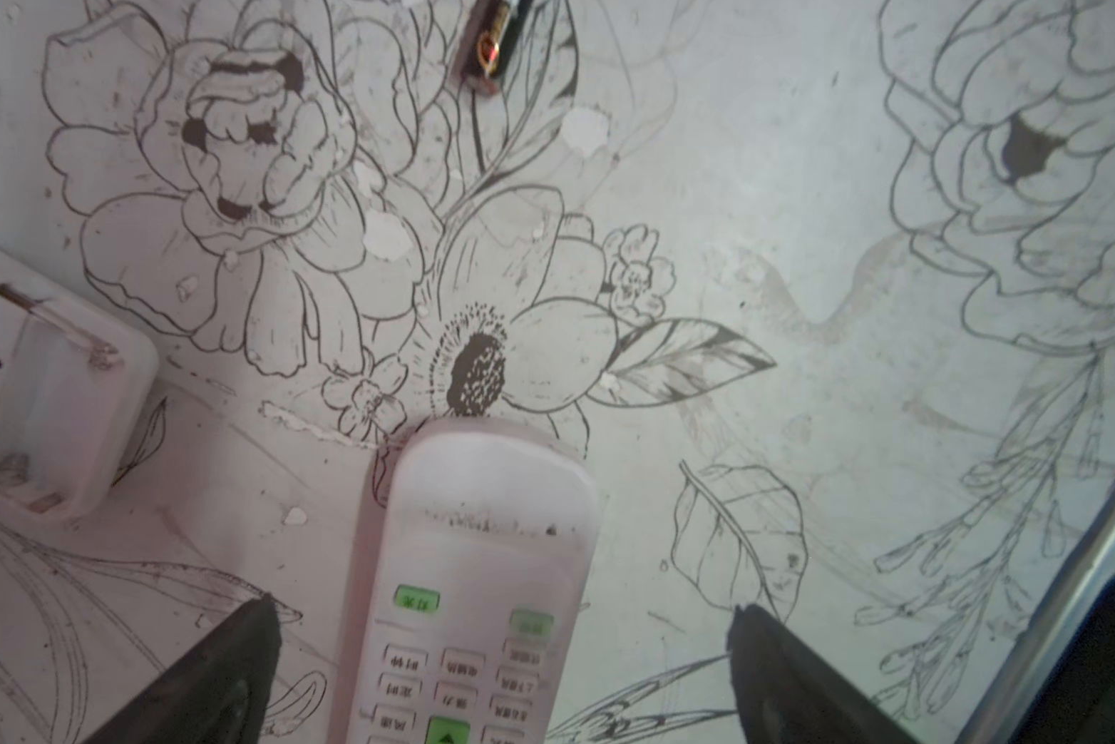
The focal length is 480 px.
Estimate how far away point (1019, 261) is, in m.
0.13
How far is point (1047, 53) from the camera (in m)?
0.12
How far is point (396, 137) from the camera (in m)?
0.12
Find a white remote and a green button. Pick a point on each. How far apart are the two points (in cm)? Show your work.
White remote: pixel (492, 521), depth ≈ 12.3 cm
Green button: pixel (449, 732), depth ≈ 13.3 cm
Difference in the image plane ≈ 5.9 cm
Depth difference = 13.3 − 12.3 = 1.0 cm
Total distance = √(difference in the image plane² + depth difference²) = √(5.9² + 1.0²) = 6.0 cm
